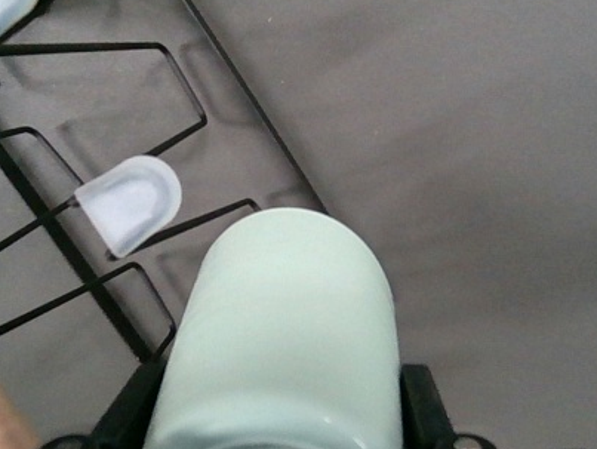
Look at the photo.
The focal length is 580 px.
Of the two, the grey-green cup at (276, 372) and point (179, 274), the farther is point (179, 274).
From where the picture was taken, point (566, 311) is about 30 centimeters away.
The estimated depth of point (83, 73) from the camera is 29 centimeters.
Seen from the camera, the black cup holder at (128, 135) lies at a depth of 30 centimeters.
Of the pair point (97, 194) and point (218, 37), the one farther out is point (218, 37).
